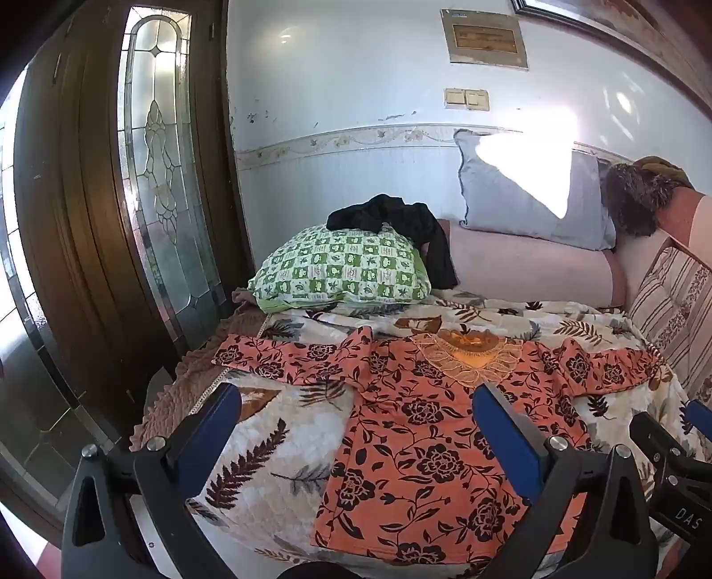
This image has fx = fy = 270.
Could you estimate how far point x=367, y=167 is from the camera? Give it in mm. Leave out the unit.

1018

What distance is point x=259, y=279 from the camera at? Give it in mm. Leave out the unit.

787

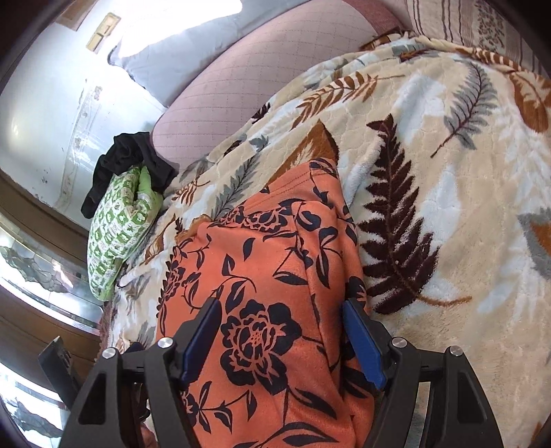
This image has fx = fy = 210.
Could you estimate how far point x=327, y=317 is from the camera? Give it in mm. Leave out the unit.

110

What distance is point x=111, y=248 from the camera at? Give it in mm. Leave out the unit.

489

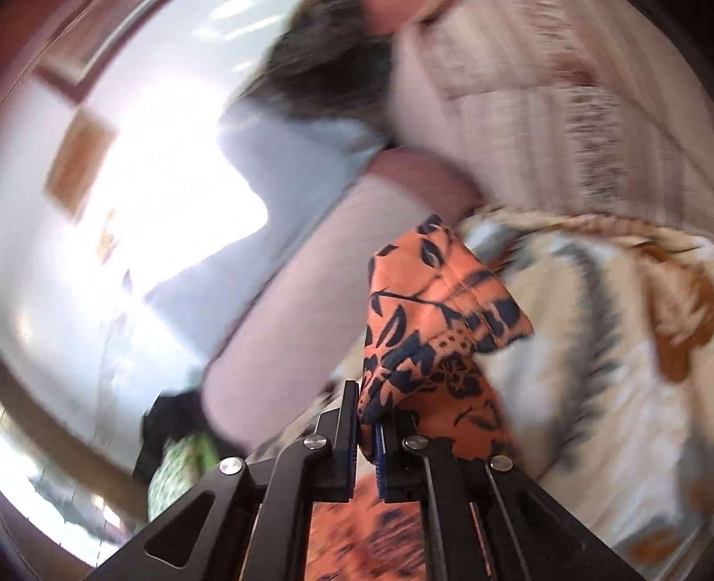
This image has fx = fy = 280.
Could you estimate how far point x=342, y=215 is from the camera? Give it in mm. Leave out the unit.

462

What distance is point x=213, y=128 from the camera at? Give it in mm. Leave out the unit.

436

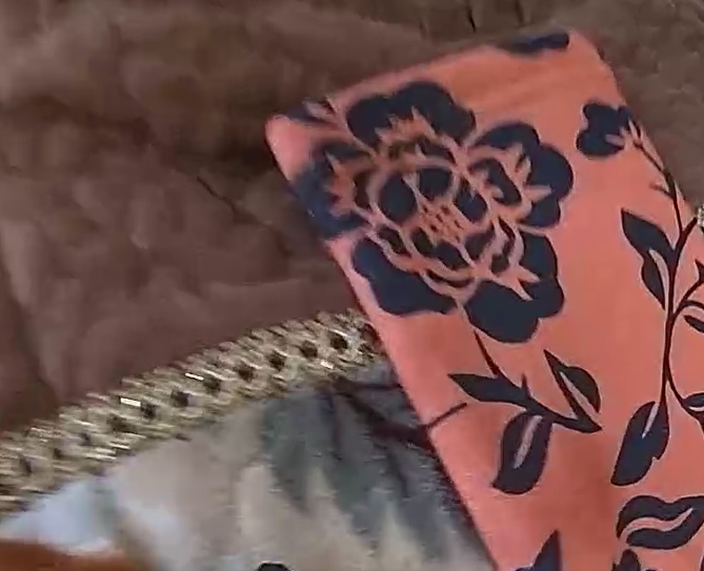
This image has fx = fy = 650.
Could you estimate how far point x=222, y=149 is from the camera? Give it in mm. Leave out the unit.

147

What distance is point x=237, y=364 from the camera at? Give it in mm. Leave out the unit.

130

